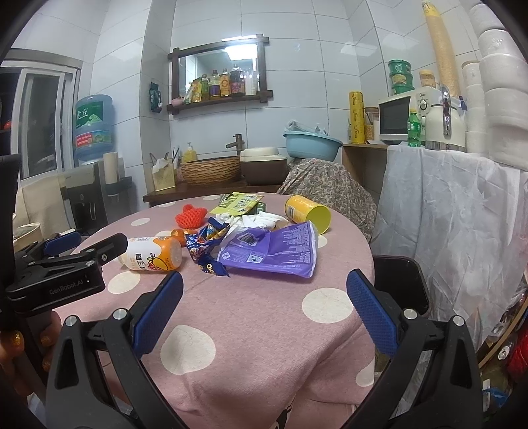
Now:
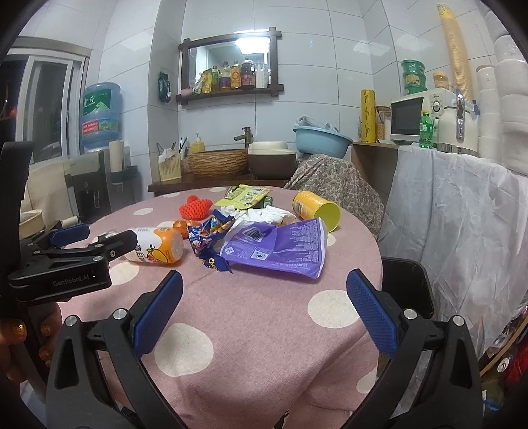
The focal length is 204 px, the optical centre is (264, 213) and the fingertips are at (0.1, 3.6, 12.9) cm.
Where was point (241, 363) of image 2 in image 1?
[241, 359]
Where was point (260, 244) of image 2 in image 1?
[255, 248]
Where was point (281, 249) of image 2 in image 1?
[275, 252]
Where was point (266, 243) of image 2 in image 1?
[261, 247]
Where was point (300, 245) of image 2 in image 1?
[292, 247]
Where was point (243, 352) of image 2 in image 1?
[243, 349]
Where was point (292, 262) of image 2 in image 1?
[286, 263]
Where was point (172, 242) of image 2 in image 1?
[171, 250]
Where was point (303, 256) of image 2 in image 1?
[295, 257]
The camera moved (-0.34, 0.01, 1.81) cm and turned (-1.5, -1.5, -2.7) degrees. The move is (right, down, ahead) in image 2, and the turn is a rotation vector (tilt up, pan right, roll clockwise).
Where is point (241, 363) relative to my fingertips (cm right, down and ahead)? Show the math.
In image 1: (241, 359)
Lens distortion: too large to triangulate
Depth ~ 15.3 cm
Right of the camera ~ -2.2 cm
Down from the camera ~ 14.2 cm
From the fingertips = (right, down, depth) - fingertips = (-2.2, 14.2, 15.3) - (0.1, 3.6, 12.9) = (-2.3, 10.6, 2.4) cm
Between the fingers? no
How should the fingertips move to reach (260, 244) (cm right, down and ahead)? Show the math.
In image 1: (255, 248)
Lens distortion: small
With the camera's turn undone = (255, 248) rotated by (1.5, 1.5, 2.7) degrees = (259, 242)
Disparity in y = 242 - 244 = -2 px, too small to triangulate
Depth ~ 33.1 cm
Right of the camera = (x - centre x) * depth / focal length = (260 - 264) * 33.1 / 204 = -0.6 cm
Down from the camera = (y - centre y) * depth / focal length = (244 - 213) * 33.1 / 204 = 5.0 cm
From the fingertips = (right, down, depth) - fingertips = (-0.6, 5.0, 33.1) - (0.1, 3.6, 12.9) = (-0.7, 1.4, 20.2) cm
Between the fingers? no
